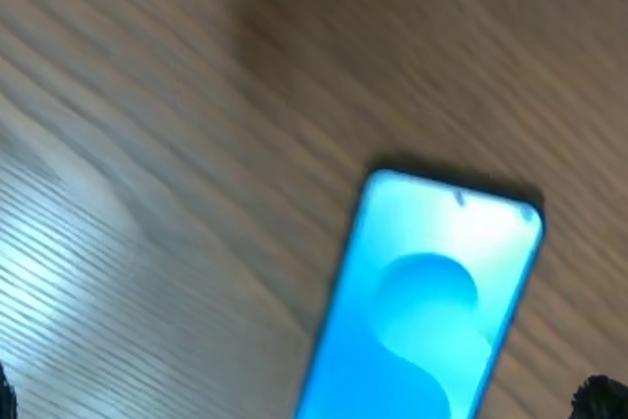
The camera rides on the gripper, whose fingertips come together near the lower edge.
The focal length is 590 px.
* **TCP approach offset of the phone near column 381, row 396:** 10.9 cm
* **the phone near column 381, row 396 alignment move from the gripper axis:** 3.7 cm to the right, 10.1 cm down
